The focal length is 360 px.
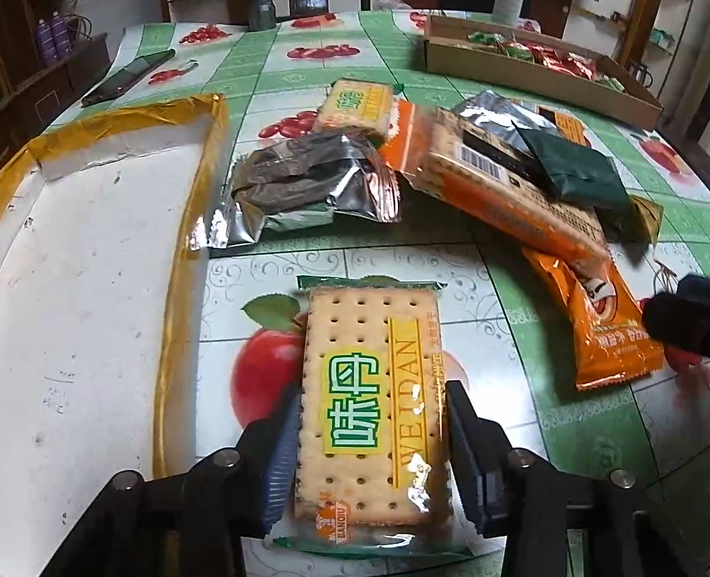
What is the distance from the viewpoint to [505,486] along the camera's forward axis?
0.068 metres

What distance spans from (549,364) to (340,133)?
15.2 cm

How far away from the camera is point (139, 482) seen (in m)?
0.064

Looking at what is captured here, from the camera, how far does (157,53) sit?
41.2cm

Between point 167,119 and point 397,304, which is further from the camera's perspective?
point 167,119

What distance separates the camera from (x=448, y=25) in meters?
0.423

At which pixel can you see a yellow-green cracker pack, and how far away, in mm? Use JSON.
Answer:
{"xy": [370, 416], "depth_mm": 105}

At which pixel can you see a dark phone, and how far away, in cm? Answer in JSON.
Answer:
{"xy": [127, 76], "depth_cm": 36.0}

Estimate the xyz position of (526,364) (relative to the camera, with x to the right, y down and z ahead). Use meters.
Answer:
(0.073, 0.032, 0.137)

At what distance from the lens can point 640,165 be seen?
0.255m

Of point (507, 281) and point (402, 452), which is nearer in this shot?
point (402, 452)

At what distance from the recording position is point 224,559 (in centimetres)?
4.7

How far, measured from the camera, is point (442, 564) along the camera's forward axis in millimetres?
91

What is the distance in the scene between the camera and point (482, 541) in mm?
95

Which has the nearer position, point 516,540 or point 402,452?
point 516,540

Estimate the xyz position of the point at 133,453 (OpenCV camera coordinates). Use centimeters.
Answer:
(-8.6, 6.2, 10.7)

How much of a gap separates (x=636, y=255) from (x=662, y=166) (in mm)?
205

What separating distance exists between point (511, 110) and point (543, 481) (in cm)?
21.1

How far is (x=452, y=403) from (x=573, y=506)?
5.0cm

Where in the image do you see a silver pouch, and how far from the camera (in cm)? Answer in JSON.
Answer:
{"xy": [304, 184], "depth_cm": 16.3}
